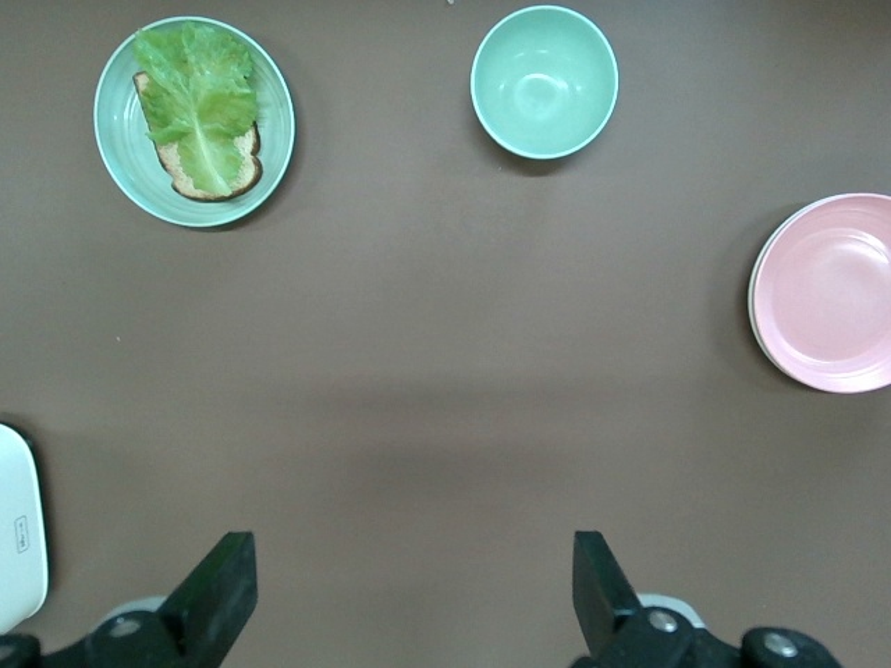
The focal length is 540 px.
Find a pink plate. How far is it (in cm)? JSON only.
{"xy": [822, 277], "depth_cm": 54.8}
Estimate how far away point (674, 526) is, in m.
0.59
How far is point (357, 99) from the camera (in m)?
0.55
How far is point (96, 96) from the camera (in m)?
0.53
